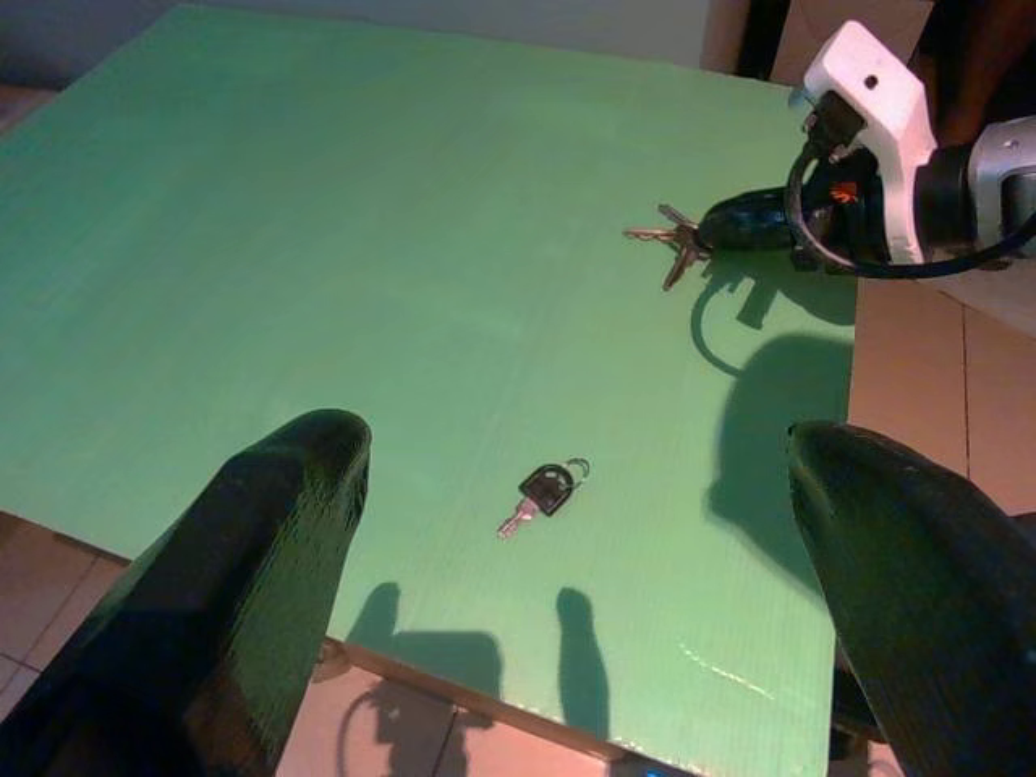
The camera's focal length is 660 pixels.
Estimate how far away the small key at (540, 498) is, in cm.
32.2
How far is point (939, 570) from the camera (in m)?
0.067
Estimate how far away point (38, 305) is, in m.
0.388
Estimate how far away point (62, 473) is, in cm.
32.5
